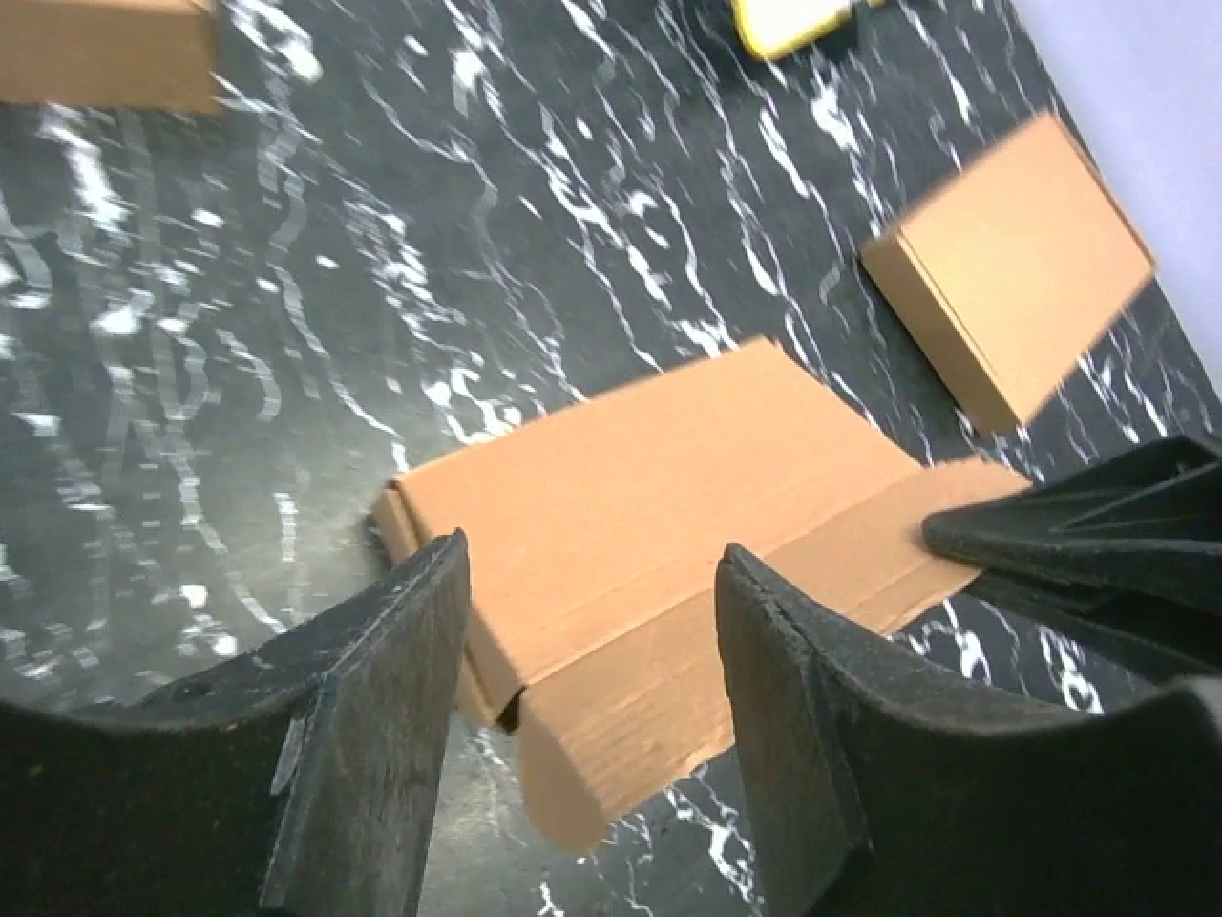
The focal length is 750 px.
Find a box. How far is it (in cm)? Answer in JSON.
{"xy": [1020, 258], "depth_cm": 45.3}
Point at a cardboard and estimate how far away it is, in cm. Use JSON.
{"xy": [69, 52], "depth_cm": 27.4}
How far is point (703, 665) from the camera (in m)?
0.208
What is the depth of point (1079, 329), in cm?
46.2
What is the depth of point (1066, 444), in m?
0.481
